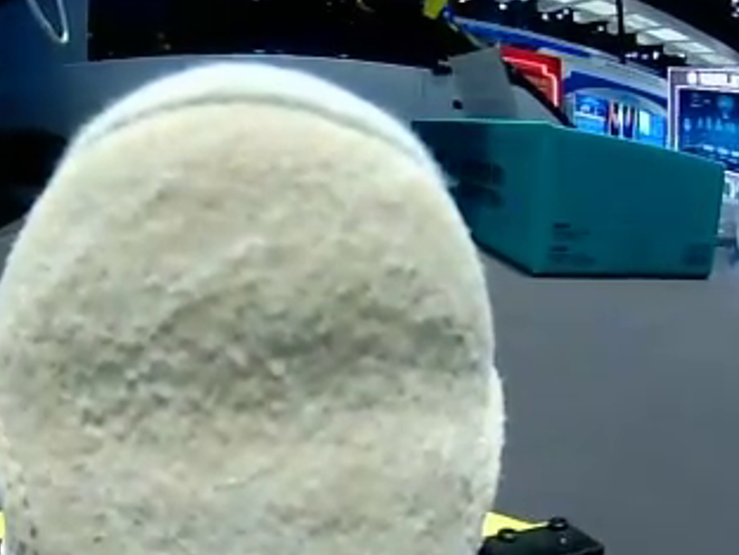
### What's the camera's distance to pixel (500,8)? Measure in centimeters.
I'd say 497cm.

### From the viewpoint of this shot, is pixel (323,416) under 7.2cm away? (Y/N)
Y

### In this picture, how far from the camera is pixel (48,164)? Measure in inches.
Approximately 85in.

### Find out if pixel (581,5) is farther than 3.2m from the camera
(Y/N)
Y

